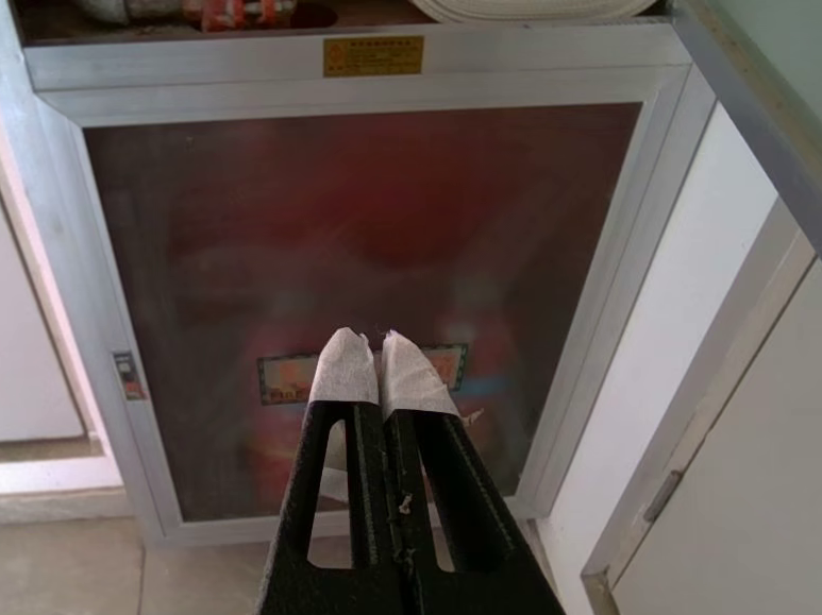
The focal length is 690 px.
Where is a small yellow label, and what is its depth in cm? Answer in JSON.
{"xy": [358, 56], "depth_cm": 62.8}
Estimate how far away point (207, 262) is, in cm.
78.5
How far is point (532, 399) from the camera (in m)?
1.00
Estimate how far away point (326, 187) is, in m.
0.73
